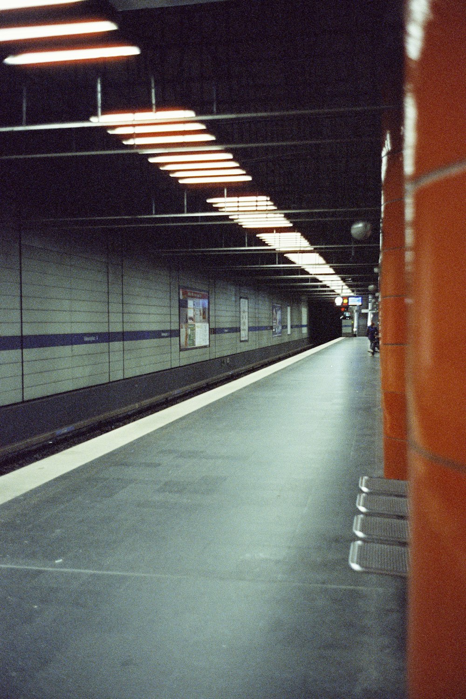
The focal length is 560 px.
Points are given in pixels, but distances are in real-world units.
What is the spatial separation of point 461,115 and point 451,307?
1.23 feet

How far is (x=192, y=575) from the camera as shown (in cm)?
314

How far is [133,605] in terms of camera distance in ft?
9.32

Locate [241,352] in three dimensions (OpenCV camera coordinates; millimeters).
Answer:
(360, 113, 24922)

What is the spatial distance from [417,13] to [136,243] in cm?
1334

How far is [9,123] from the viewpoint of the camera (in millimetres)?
6754

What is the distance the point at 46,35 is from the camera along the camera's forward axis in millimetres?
4527

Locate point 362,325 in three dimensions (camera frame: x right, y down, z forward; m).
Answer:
(15.35, -2.78, 66.75)

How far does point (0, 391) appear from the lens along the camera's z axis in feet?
28.8

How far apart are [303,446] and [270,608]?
12.5 ft

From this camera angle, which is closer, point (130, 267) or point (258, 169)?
point (258, 169)

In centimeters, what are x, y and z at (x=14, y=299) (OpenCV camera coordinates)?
(-354, -81, 916)

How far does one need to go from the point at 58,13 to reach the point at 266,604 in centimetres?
434

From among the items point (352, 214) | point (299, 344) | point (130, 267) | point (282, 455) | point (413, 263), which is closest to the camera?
point (413, 263)

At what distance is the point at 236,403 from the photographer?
10.2 metres

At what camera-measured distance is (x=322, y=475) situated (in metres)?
5.26

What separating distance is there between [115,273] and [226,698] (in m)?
11.5

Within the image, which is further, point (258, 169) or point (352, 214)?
point (352, 214)

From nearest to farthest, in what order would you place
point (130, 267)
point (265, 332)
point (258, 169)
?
point (258, 169) → point (130, 267) → point (265, 332)

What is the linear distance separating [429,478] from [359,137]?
207 inches

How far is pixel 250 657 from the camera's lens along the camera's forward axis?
94.8 inches

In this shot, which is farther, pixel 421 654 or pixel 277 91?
pixel 277 91

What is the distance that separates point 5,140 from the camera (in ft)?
23.1
